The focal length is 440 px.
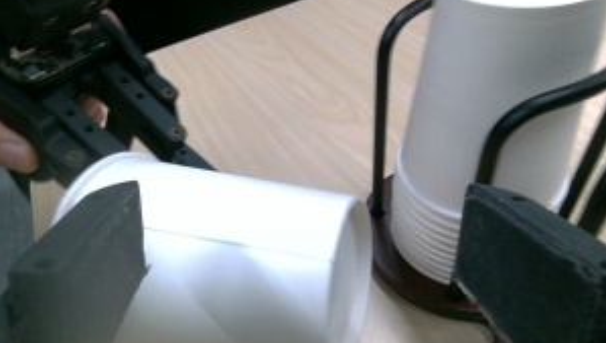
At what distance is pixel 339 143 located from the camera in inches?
13.27

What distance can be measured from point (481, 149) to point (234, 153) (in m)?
0.21

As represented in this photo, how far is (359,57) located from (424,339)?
0.921ft

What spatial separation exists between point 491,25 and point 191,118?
0.927 feet

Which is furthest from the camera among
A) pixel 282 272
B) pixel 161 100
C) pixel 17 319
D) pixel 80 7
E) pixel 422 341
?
pixel 422 341

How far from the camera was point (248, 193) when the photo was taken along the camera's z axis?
0.13 meters

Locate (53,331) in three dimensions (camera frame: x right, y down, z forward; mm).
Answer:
(-36, 23, 60)

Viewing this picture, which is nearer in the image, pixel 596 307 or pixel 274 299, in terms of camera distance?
pixel 596 307

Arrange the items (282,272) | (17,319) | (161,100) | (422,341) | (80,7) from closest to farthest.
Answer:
(17,319) → (282,272) → (80,7) → (161,100) → (422,341)

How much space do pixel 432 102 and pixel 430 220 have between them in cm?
5.6

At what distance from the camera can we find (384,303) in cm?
23.8

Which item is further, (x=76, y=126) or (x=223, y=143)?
(x=223, y=143)

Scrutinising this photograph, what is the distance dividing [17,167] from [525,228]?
175 mm

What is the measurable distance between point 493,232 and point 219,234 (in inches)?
2.79

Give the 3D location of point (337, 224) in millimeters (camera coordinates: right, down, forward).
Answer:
(9, 15, 123)

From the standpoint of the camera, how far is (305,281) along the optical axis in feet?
0.39

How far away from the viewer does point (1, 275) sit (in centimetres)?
106.4

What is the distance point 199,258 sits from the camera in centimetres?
12.2

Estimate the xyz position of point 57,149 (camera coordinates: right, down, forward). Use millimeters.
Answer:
(-94, -9, 160)

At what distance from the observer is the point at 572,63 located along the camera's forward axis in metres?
0.15

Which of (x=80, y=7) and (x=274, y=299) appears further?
(x=80, y=7)

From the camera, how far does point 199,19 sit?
79.6 cm

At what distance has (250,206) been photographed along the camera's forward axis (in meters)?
0.13
